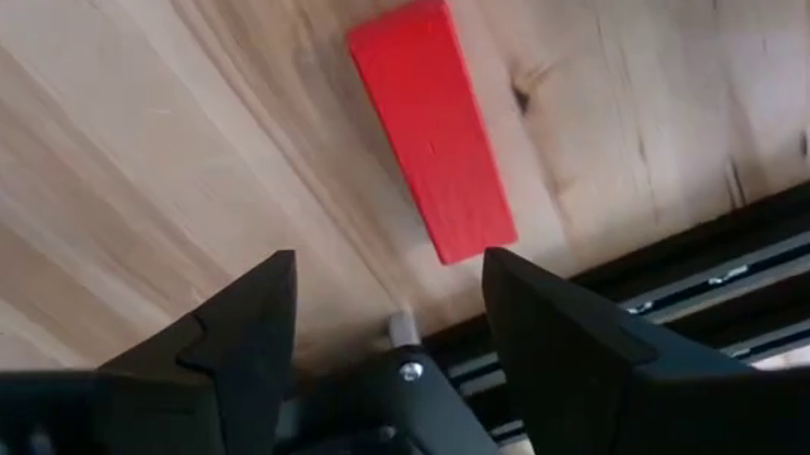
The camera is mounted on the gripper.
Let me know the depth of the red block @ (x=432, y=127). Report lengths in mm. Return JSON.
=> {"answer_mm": 150}
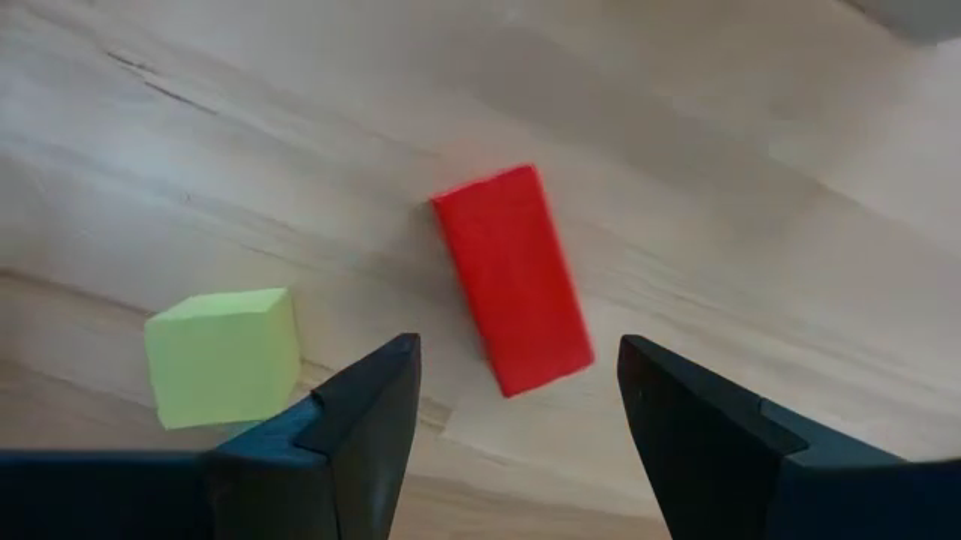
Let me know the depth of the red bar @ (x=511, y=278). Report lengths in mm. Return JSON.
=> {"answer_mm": 130}
